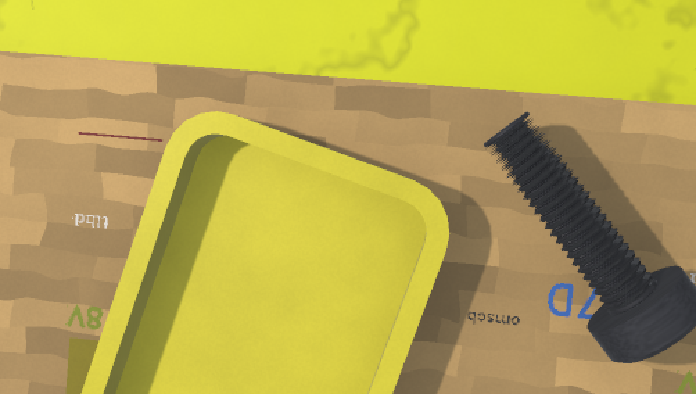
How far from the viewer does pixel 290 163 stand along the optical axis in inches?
9.32

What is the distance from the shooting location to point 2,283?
249mm

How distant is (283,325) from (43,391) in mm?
82

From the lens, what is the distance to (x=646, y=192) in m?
0.230

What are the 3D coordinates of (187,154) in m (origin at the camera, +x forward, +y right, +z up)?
(0.228, -0.047, 0.012)

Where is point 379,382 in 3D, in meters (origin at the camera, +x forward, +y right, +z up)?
(0.223, 0.009, -0.053)

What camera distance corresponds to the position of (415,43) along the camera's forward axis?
23.7 cm

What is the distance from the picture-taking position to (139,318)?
0.787 ft

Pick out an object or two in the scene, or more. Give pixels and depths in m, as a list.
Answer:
- tray (251, 340): 0.239 m
- bolt (601, 254): 0.212 m

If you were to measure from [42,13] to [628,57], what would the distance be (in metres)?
0.182

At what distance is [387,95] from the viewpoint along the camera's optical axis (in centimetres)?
23.6

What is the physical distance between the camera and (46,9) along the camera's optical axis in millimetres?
247

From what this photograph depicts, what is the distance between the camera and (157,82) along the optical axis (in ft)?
0.797
